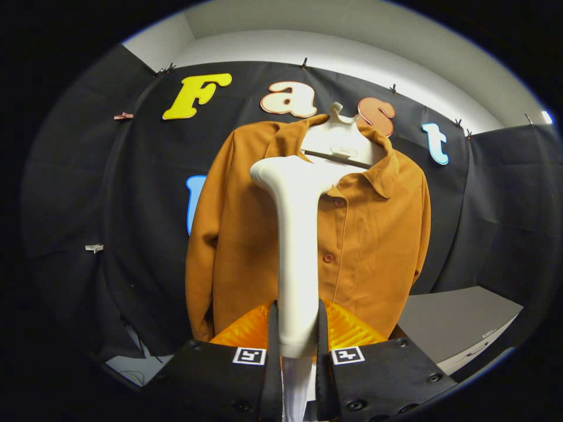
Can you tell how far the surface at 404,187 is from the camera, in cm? 30.2
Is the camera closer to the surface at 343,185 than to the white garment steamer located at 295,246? no
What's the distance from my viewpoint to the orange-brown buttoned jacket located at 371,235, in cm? 29.1
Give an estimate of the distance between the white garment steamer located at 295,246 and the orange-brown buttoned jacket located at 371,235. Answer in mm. 217
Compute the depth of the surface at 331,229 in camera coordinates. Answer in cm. 29.1
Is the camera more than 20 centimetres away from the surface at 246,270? yes
